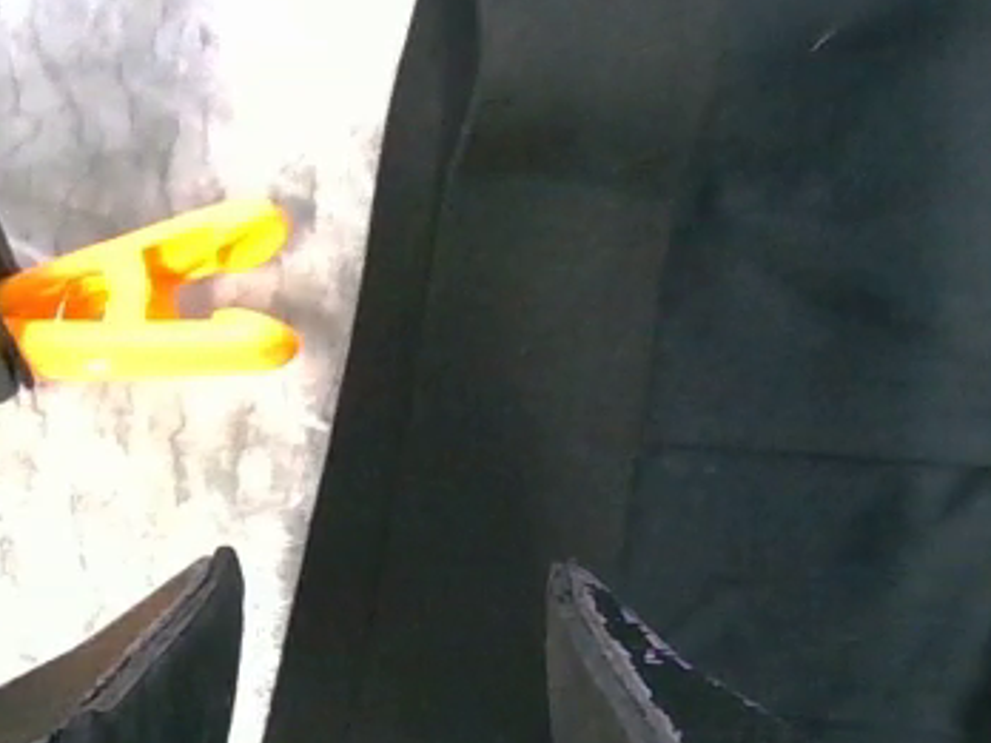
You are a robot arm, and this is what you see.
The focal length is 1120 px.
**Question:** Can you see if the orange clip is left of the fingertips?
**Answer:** Yes.

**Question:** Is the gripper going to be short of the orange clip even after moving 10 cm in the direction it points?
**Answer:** No.

